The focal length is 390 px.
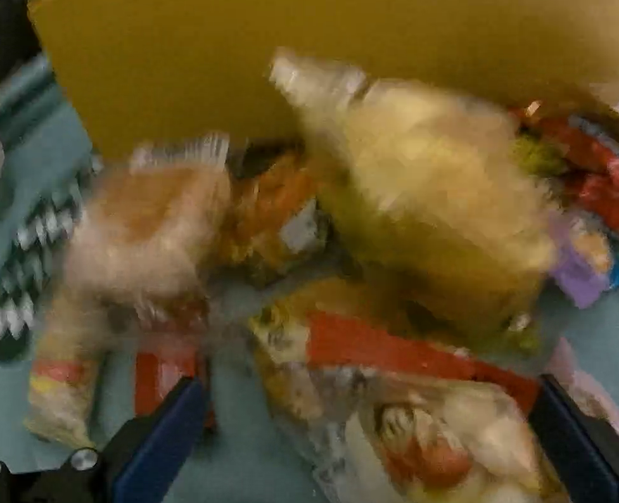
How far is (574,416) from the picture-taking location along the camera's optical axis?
71 mm

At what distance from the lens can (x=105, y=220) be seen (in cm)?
12.3

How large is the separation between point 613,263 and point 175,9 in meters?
0.211

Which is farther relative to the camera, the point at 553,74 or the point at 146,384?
the point at 553,74

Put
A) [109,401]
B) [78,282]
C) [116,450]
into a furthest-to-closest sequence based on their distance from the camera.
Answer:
[109,401]
[78,282]
[116,450]

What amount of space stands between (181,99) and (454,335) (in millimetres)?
143

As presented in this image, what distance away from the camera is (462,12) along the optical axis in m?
0.128

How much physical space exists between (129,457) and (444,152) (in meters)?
0.096

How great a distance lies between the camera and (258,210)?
14.3cm

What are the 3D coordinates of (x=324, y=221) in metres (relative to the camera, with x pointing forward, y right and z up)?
(0.151, 0.006, 0.012)

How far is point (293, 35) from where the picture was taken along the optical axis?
5.25 inches

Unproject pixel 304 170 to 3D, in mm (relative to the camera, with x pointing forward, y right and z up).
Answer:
(154, -2, 32)

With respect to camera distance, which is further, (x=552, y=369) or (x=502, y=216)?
(x=552, y=369)

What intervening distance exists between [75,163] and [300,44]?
0.176 metres

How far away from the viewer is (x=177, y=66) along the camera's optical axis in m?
0.136

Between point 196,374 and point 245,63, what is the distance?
120mm

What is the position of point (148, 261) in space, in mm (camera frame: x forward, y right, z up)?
(114, -50, -3)

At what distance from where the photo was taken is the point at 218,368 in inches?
5.58

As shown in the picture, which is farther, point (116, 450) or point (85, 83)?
point (85, 83)

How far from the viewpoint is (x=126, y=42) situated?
0.122 meters

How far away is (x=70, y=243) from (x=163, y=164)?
1.78 inches

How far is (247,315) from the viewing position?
152 millimetres

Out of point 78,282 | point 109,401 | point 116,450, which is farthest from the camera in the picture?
point 109,401
